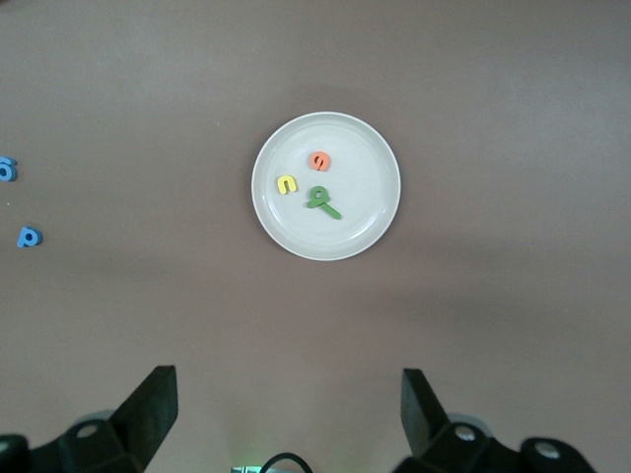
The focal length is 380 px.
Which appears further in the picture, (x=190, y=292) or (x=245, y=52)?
(x=190, y=292)

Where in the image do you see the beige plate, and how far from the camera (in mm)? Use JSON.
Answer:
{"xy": [365, 212], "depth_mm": 534}

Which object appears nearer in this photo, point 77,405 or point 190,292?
point 190,292

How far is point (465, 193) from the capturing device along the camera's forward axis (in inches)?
20.92

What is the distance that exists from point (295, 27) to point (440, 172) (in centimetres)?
26.9

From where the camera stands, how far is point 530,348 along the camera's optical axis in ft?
1.934

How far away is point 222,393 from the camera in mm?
620

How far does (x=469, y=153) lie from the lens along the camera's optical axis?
517 millimetres

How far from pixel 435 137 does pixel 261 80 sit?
24.3 cm

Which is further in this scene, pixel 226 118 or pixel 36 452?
pixel 226 118

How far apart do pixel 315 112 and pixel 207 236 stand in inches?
9.11

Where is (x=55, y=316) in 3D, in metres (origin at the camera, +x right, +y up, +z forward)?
(-0.409, -0.123, 0.589)

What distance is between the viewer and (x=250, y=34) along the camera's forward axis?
0.484 metres

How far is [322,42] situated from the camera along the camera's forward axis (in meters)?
0.485

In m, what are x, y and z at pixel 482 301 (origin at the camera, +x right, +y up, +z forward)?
(0.247, -0.095, 0.571)

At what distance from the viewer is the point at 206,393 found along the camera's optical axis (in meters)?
0.621

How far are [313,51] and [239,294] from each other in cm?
35.4

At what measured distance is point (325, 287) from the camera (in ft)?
1.868
